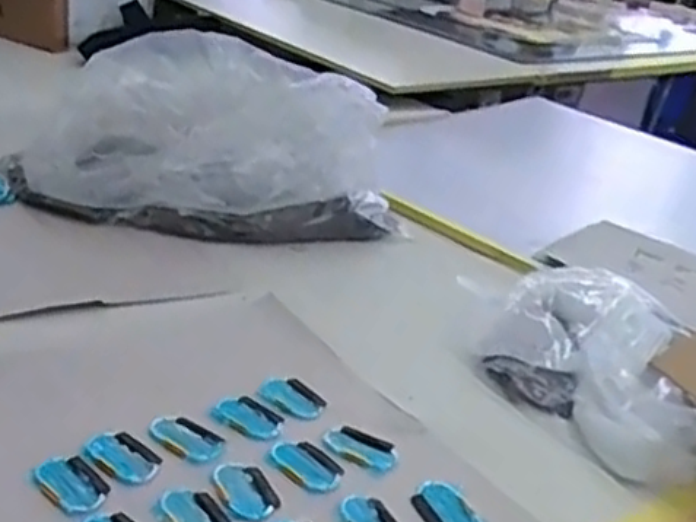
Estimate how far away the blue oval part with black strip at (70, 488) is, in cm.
62.9
